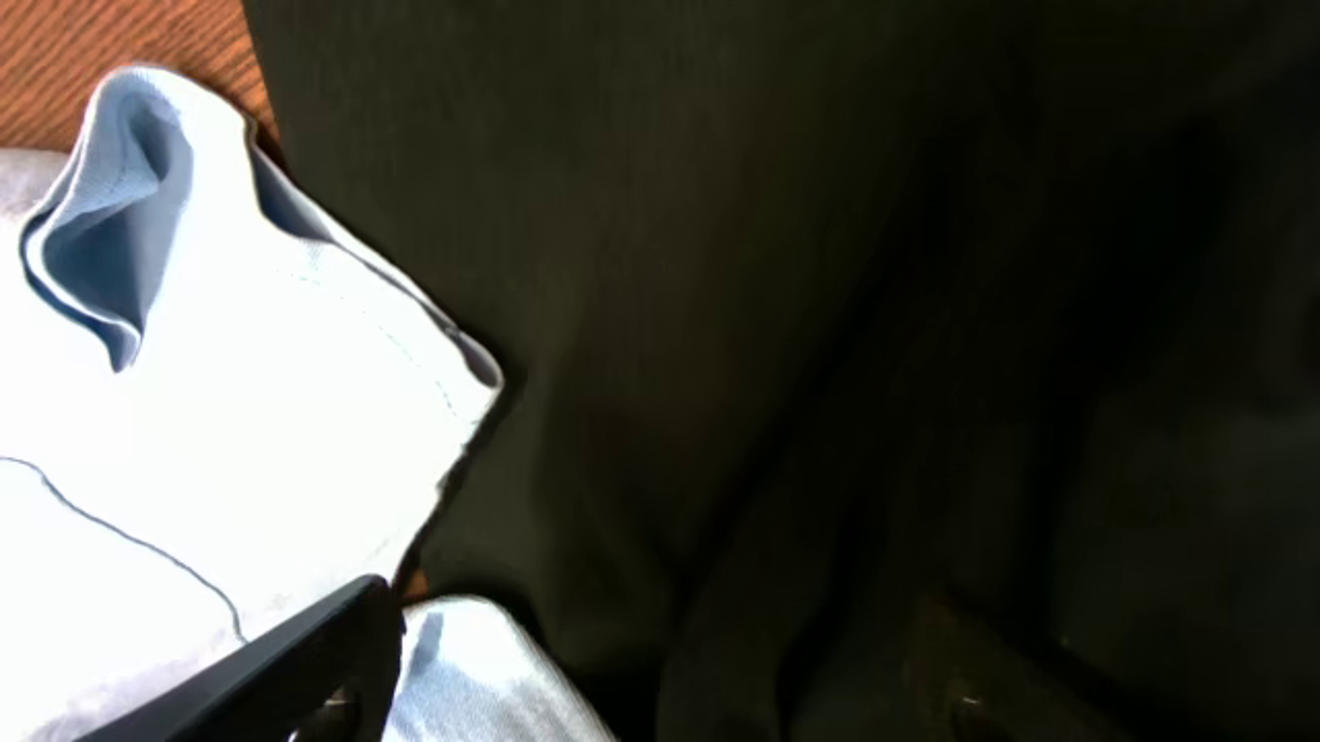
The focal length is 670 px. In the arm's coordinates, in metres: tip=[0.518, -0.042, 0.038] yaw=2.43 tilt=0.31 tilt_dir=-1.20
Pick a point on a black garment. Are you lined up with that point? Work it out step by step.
Black garment: at (863, 250)
Spot straight below the gripper: (710, 488)
Offset right in the picture: about 0.025 m
Offset up in the picture: about 0.047 m
Picture right, in the arm's axes = (cos(yaw), sin(yaw)) = (cos(2.43), sin(2.43)) = (-0.757, 0.653)
Picture up, in the arm's axes = (-sin(yaw), cos(yaw)) = (-0.653, -0.757)
Move = offset right * picture right + offset up * picture up = 0.025 * (-0.757, 0.653) + 0.047 * (-0.653, -0.757) = (-0.050, -0.019) m
Target = tip + move = (0.518, -0.042) + (-0.050, -0.019) = (0.468, -0.061) m
Length of the move = sqrt((-0.050)^2 + (-0.019)^2) = 0.053 m
Lined up (within 0.02 m)? 0.053 >= 0.02, so no
